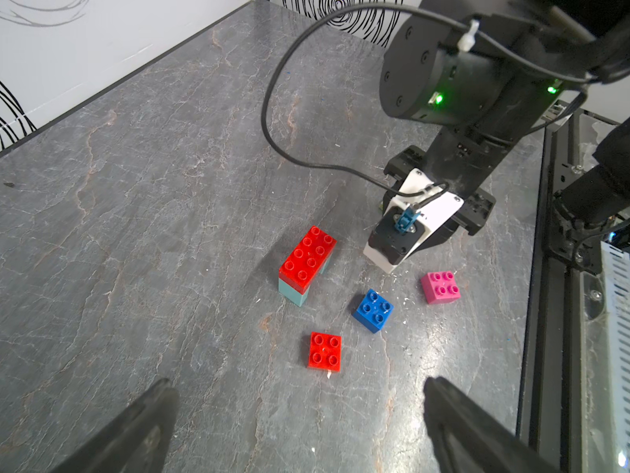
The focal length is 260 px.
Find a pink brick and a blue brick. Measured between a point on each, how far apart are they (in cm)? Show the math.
Pink brick: pixel (440, 284), depth ≈ 31.5 cm
Blue brick: pixel (371, 314), depth ≈ 29.1 cm
Offset across the image ≈ 9.2 cm
Depth offset = 31.5 - 29.1 = 2.4 cm
Straight-line distance = sqrt(offset across the image^2 + depth offset^2) = sqrt(9.2^2 + 2.4^2) = 9.5 cm
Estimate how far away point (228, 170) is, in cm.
39.4
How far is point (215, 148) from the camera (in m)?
0.411
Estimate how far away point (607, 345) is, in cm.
31.3
